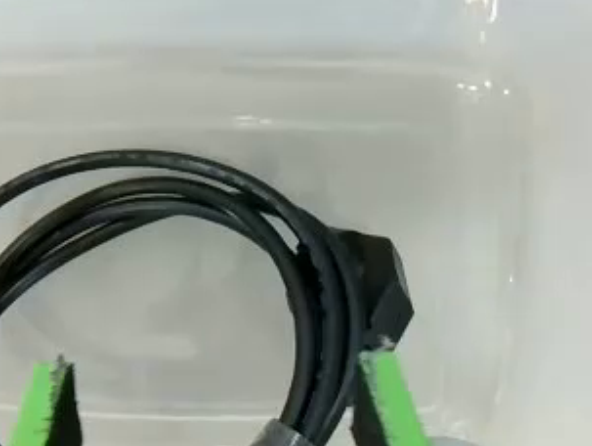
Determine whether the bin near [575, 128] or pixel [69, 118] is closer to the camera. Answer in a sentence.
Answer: Of the bin near [575, 128] and pixel [69, 118], nearest the camera position is the bin near [575, 128].
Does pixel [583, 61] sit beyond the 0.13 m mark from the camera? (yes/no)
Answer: Yes.
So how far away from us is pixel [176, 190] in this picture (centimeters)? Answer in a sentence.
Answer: The distance from the camera to pixel [176, 190] is 24.4 cm.
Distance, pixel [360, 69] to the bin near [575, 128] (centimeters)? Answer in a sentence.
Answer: Measured in 3D, the distance from pixel [360, 69] to the bin near [575, 128] is 8.4 cm.
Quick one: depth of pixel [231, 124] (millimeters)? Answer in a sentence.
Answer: Measured from the camera, pixel [231, 124] is 270 mm away.
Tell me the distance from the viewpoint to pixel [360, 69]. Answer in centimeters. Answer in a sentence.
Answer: Pixel [360, 69] has a depth from the camera of 26.3 cm.
